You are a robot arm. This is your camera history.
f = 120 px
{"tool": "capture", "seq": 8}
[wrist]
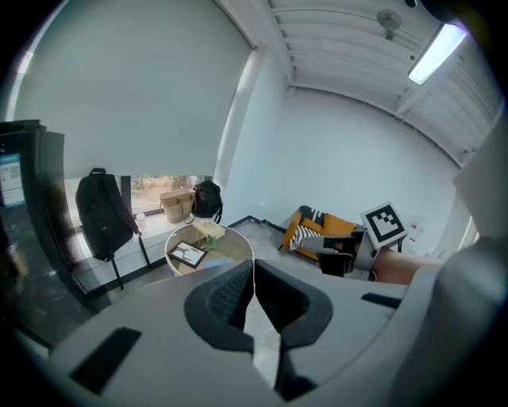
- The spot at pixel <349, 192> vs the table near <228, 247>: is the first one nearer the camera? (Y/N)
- N
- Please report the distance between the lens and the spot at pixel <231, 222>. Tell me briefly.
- 1.88 m from the camera.
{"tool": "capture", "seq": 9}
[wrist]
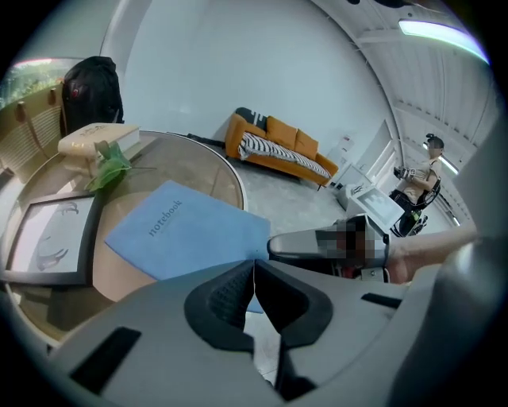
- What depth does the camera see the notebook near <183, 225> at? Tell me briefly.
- Approximately 0.15 m.
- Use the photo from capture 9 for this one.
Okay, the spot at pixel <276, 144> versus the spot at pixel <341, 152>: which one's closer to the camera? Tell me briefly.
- Looks like the spot at pixel <276, 144>.
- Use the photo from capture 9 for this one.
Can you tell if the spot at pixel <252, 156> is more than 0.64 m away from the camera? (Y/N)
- Y
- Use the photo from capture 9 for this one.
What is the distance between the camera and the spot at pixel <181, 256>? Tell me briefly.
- I'd say 0.13 m.
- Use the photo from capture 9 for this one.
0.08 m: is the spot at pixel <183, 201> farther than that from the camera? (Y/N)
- Y
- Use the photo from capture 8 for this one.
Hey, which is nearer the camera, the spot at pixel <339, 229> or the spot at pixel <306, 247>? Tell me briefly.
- The spot at pixel <306, 247> is nearer.
